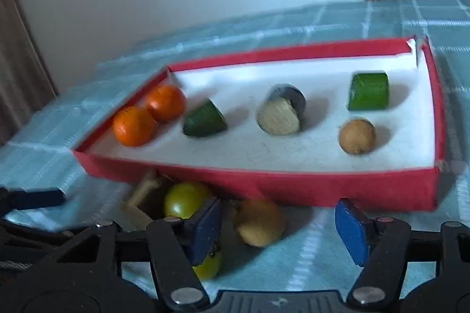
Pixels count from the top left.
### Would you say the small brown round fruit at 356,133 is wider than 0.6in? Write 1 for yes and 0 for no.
1

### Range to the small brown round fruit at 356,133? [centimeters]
Roughly 20.3cm

